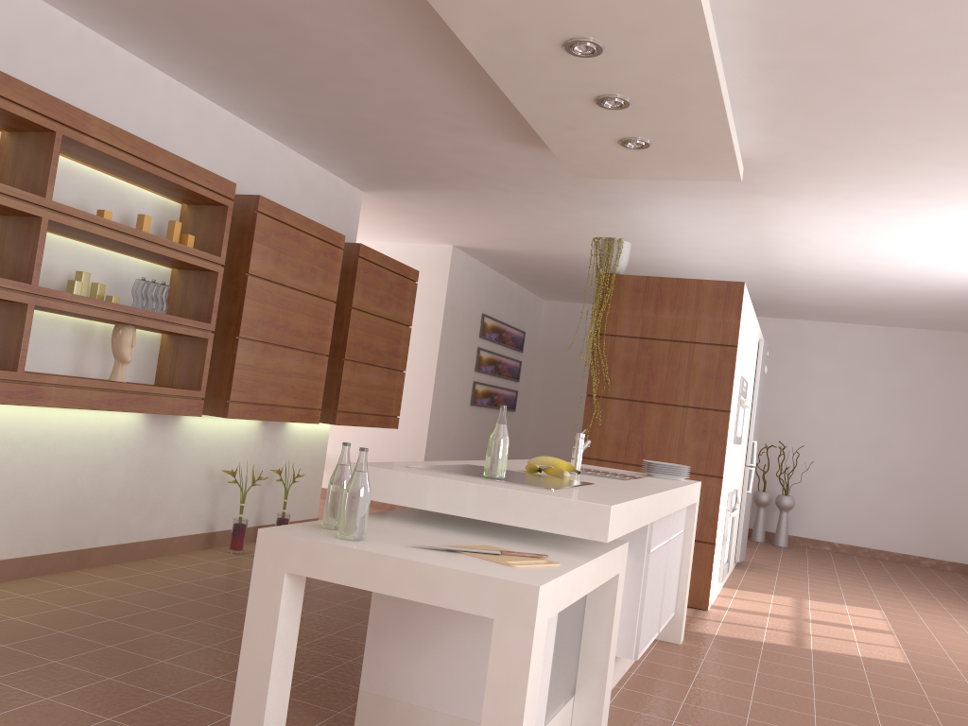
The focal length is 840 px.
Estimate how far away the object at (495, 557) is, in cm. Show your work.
Endpoints: (450, 551), (559, 563)
True size ≈ 28.0 cm
Apparent size = √((559 − 450)² + (563 − 551)²) = 110 px
Depth = focal length × true size / apparent size = 840 × 28.0 / 110 = 213.8 cm
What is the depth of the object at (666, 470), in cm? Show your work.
Endpoints: (643, 466), (690, 471)
True size ≈ 23.5 cm
Apparent size = √((690 − 643)² + (471 − 466)²) = 47 px
Depth = focal length × true size / apparent size = 840 × 23.5 / 47 = 420.0 cm
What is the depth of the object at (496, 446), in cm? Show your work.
Endpoints: (502, 405), (494, 479)
True size ≈ 23.4 cm
Apparent size = √((502 − 494)² + (479 − 405)²) = 74 px
Depth = focal length × true size / apparent size = 840 × 23.4 / 74 = 265.6 cm
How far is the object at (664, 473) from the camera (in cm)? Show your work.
Endpoints: (644, 472), (690, 472)
True size ≈ 22.7 cm
Apparent size = 690 − 644 = 46 px
Depth = focal length × true size / apparent size = 840 × 22.7 / 46 = 414.5 cm
